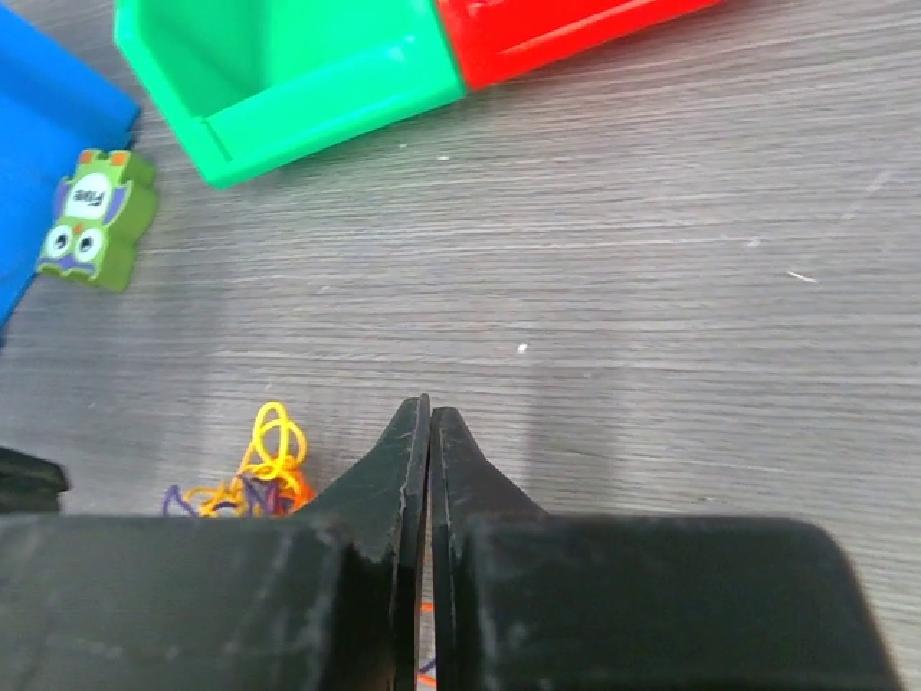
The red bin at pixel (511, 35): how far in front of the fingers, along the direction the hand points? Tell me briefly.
14.3 cm from the fingertips.

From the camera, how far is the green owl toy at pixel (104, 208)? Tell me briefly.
Roughly 31.1 cm.

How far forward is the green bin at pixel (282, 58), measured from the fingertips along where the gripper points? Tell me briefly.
22.8 cm forward.

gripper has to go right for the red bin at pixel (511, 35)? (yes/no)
yes

